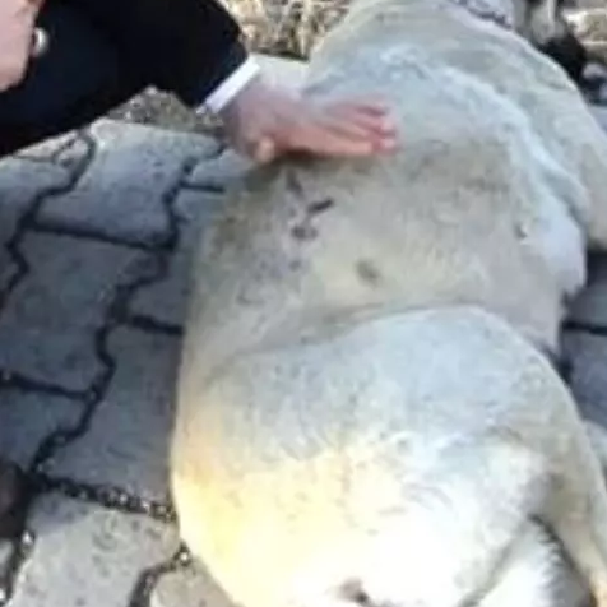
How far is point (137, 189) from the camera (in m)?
4.076
